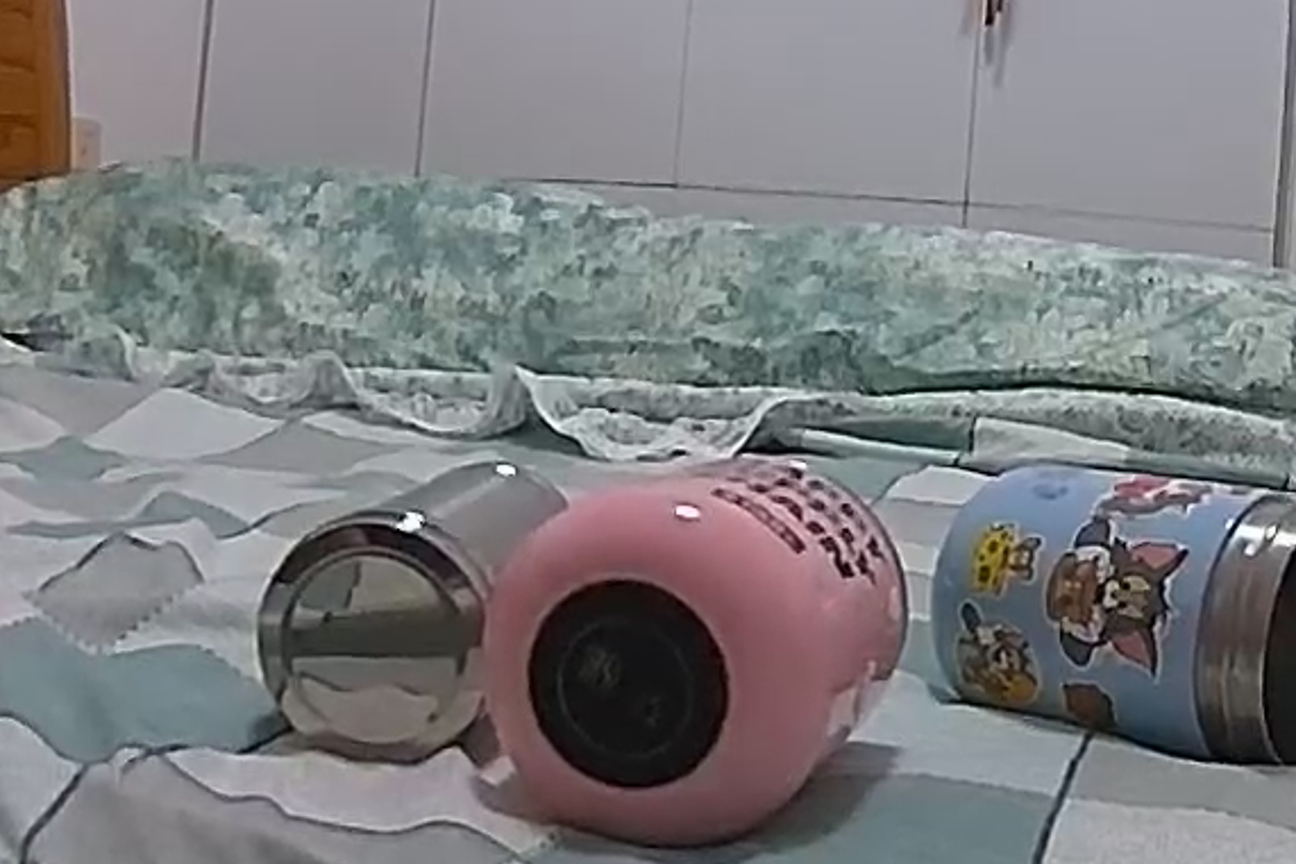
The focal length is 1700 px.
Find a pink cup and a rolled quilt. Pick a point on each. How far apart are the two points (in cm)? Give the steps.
Pink cup: at (682, 651), depth ≈ 34.6 cm
Rolled quilt: at (861, 325), depth ≈ 112.7 cm
Gap in the image plane ≈ 15.6 cm
Depth gap = 112.7 − 34.6 = 78.1 cm
Total distance = √(gap in the image plane² + depth gap²) = √(15.6² + 78.1²) = 79.6 cm
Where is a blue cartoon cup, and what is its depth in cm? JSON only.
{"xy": [1142, 608], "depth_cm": 44.9}
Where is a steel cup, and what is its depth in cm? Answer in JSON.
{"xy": [386, 602], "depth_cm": 39.6}
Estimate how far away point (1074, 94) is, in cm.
222.6
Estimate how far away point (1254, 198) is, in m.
2.187
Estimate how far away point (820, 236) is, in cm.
127.0
